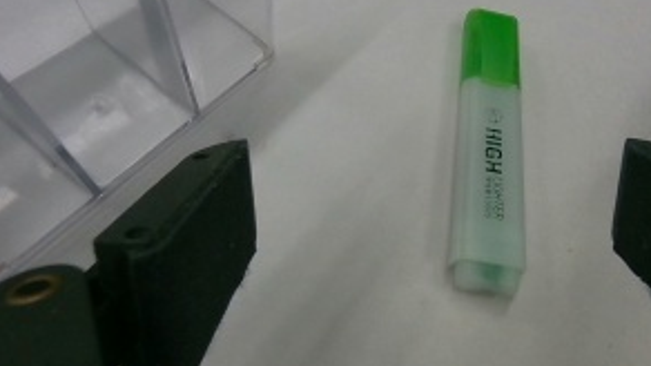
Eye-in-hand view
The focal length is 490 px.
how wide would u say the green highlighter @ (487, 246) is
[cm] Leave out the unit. 2.4
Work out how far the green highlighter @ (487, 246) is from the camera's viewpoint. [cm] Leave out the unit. 15.7
